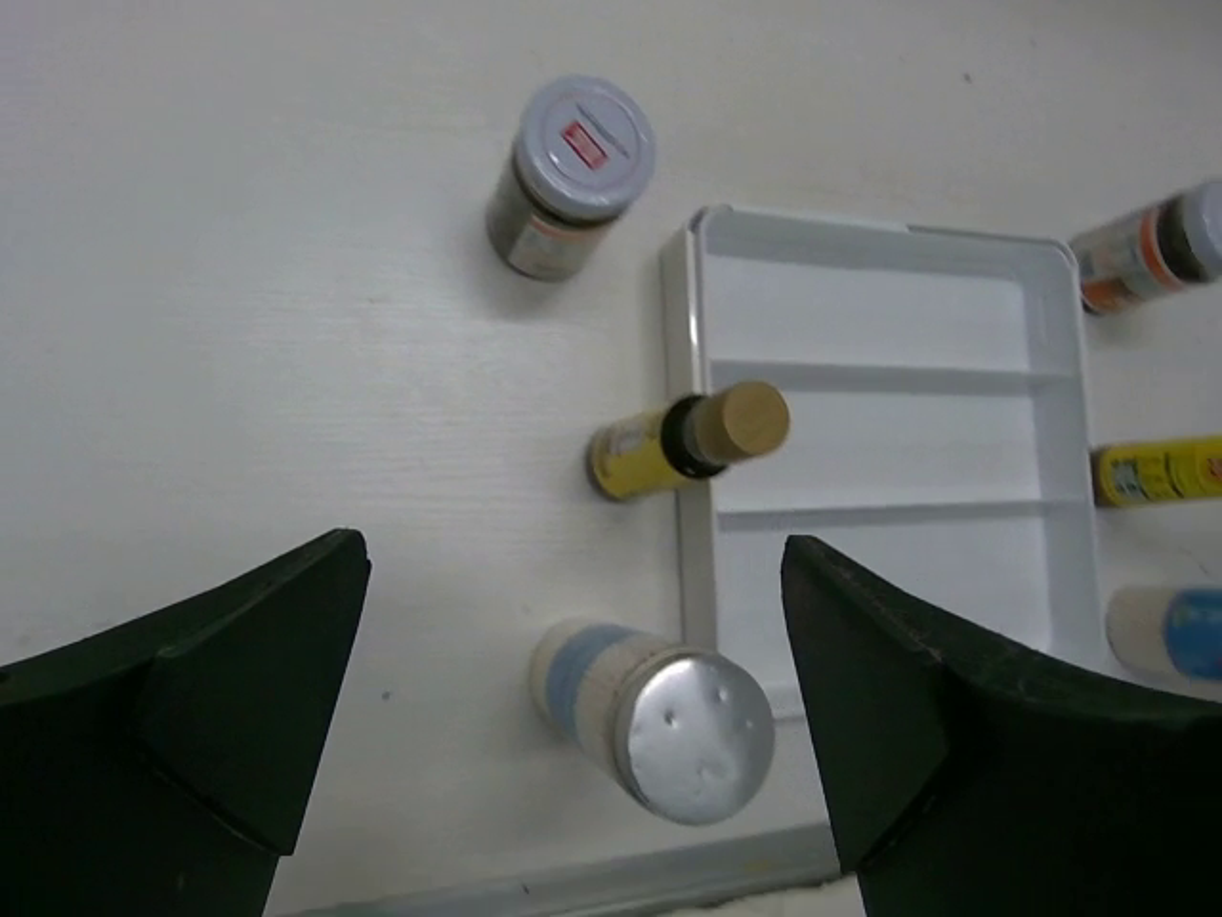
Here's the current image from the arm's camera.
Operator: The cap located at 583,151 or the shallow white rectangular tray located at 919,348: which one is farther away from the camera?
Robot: The shallow white rectangular tray lies farther out.
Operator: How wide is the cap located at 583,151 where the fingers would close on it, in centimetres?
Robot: Close to 6.1 centimetres.
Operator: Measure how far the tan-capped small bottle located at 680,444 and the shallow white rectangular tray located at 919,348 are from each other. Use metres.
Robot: ~0.249 metres
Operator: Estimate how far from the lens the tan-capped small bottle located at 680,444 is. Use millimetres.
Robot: 308 millimetres, roughly.
